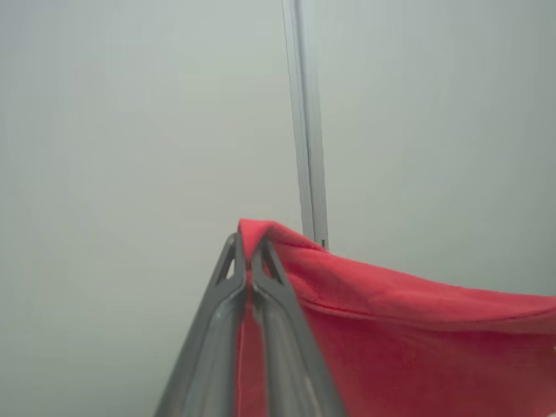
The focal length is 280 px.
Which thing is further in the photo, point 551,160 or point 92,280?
point 551,160

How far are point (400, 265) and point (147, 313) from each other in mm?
662

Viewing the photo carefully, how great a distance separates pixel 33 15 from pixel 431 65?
0.893m

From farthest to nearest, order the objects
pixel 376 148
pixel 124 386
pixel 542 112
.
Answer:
1. pixel 542 112
2. pixel 376 148
3. pixel 124 386

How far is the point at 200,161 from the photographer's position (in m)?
0.602

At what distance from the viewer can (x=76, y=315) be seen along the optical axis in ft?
1.755

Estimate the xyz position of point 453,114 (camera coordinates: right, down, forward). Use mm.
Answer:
(481, -258, 821)

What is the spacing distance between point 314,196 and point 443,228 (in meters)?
0.417

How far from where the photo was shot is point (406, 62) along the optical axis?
2.476 ft

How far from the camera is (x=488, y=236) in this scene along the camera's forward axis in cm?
90.4

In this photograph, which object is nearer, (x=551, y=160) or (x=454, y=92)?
(x=454, y=92)

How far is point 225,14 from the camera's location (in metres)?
0.588

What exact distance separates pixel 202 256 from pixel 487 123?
2.887ft

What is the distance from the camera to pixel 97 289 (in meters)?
0.547

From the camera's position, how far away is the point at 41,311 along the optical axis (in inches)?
20.14

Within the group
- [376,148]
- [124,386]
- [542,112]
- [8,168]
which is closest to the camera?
[8,168]

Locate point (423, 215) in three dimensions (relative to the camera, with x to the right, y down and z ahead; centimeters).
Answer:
(40.0, 2.2, 81.8)

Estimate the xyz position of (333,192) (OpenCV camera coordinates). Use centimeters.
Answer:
(13.6, -3.8, 72.4)

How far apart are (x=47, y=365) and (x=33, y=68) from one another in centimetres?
58.4

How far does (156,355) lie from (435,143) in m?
0.887

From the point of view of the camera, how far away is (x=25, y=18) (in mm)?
463

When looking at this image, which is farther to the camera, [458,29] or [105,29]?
[458,29]

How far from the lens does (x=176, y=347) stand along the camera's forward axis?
1.990 feet
